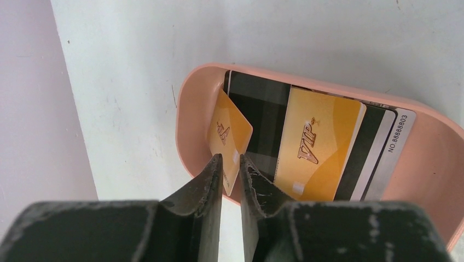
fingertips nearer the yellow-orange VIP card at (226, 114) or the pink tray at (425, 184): The yellow-orange VIP card
